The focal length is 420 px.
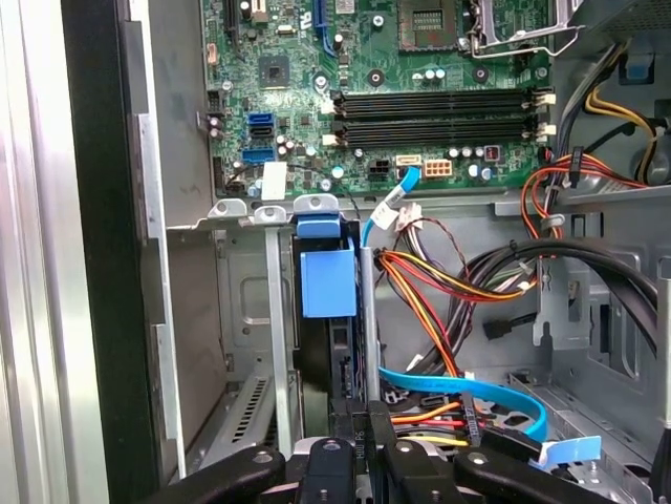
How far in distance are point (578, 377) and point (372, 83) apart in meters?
0.250

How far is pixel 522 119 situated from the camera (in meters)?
0.292

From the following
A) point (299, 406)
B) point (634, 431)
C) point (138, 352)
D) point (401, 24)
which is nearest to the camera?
point (138, 352)

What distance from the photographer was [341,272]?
16.3 centimetres

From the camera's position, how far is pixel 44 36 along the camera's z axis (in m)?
0.305

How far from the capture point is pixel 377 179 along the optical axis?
0.979ft

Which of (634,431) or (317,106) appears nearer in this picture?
(634,431)

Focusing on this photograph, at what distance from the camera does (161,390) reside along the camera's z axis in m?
0.154

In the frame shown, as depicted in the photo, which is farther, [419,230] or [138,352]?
[419,230]

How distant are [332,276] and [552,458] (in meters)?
0.095

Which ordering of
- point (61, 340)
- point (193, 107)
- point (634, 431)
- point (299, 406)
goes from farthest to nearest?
point (61, 340) → point (193, 107) → point (634, 431) → point (299, 406)

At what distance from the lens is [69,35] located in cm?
13.9

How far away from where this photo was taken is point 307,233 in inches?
6.18

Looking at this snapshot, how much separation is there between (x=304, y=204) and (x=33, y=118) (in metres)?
0.278

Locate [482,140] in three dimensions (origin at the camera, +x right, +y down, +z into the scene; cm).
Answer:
(10.5, -8.3, 29.3)

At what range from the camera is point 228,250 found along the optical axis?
0.317m

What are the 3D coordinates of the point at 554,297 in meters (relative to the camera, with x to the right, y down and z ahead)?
(0.141, 0.026, 0.265)

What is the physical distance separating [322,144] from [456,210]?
4.39 inches

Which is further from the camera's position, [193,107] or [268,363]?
[268,363]

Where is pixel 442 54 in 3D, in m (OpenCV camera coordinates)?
(0.076, -0.145, 0.293)

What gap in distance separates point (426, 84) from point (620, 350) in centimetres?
23.9

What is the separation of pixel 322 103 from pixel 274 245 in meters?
0.167

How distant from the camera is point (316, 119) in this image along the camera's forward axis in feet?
0.968
